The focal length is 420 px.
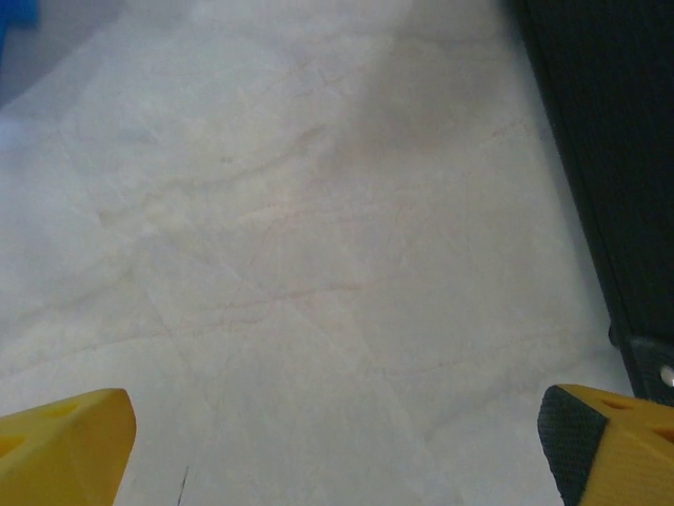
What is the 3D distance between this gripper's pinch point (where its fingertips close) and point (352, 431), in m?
0.056

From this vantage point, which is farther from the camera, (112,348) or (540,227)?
(540,227)

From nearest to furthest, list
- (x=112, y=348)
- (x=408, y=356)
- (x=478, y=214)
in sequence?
1. (x=112, y=348)
2. (x=408, y=356)
3. (x=478, y=214)

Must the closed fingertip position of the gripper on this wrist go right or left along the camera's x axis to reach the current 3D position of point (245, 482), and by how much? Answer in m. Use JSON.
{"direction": "left", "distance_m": 0.029}

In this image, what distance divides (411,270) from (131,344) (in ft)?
0.343

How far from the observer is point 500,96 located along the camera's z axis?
0.205 meters

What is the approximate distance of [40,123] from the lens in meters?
0.149

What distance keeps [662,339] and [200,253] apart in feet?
0.565

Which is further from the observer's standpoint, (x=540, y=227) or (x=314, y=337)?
(x=540, y=227)

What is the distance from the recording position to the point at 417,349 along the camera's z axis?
0.511 ft

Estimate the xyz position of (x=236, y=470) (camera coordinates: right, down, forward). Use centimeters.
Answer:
(-3.0, 6.8, 13.0)

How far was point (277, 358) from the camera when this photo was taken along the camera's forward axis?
0.470 feet

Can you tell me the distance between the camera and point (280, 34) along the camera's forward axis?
0.186 m

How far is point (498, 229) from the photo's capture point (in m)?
0.181

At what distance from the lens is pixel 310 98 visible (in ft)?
0.587

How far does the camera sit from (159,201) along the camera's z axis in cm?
15.0

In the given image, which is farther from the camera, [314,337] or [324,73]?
[324,73]

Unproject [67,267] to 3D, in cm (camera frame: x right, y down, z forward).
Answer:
(-8.8, 0.4, 13.7)

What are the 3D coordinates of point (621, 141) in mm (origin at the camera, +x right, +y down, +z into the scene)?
(114, -44, 161)

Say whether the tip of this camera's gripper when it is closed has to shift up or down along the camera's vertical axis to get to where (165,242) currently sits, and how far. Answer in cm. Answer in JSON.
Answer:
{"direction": "up", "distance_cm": 3.9}

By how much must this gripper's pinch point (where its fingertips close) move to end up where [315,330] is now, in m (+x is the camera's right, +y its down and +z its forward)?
(-0.008, -0.008, 0.056)

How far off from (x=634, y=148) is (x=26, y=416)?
0.203 meters

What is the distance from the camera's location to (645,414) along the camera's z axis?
74mm

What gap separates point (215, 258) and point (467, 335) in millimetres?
101

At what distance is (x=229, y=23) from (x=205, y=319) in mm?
130

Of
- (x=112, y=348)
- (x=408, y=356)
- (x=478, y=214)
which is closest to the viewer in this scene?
(x=112, y=348)

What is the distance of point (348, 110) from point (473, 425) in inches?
5.41
